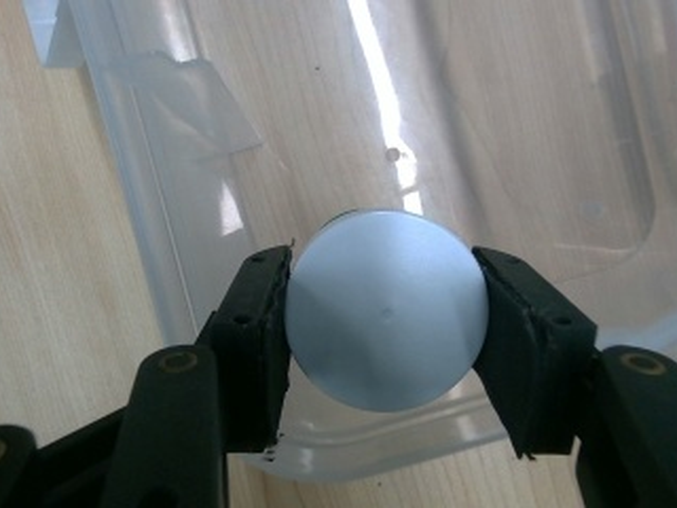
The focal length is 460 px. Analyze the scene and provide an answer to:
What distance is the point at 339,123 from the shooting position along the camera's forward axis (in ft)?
0.648

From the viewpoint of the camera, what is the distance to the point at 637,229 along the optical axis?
0.203 m

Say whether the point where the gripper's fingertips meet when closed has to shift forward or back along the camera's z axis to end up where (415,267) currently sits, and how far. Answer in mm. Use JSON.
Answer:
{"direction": "back", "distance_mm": 26}

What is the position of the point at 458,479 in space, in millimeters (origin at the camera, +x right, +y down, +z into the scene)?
(54, 102, 206)

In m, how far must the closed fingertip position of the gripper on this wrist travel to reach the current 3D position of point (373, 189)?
0.094

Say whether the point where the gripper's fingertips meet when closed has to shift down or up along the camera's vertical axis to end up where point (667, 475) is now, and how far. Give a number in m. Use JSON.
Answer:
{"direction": "down", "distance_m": 0.017}

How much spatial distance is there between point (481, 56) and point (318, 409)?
17.0cm

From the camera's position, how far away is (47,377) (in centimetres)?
20.1

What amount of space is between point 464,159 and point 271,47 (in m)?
0.096

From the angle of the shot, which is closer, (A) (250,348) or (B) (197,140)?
(A) (250,348)

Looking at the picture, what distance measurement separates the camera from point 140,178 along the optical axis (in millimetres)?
198

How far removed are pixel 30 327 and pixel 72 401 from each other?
37mm

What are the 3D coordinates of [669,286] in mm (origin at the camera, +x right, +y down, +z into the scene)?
(148, 15, 204)

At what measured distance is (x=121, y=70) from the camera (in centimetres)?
19.5

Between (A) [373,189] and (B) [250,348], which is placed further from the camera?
(A) [373,189]

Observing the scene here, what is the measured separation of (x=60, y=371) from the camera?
0.201 meters

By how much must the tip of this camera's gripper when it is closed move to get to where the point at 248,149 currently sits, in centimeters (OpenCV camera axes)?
(-4.8, -5.1, 8.5)

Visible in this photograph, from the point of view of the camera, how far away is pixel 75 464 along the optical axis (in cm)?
6.3

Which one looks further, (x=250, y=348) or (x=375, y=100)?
(x=375, y=100)

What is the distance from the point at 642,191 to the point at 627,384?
0.175 m

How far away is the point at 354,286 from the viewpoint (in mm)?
86

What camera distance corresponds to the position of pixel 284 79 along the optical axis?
7.72 inches

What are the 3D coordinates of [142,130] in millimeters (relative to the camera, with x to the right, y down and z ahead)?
(-84, -53, 197)

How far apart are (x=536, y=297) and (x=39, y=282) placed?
8.00 inches

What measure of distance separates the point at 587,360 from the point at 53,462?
3.06 inches
